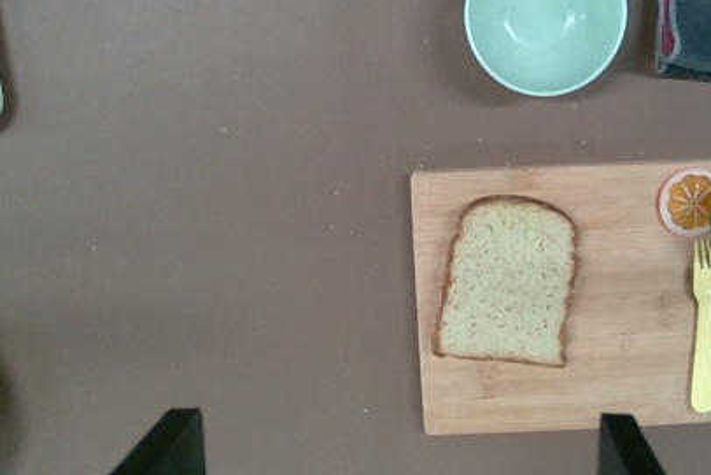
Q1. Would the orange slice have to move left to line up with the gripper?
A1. Yes

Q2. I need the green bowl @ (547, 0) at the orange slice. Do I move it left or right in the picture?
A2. Right

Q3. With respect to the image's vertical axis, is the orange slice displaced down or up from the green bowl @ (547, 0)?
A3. Down

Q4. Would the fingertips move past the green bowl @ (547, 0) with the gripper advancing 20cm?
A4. No

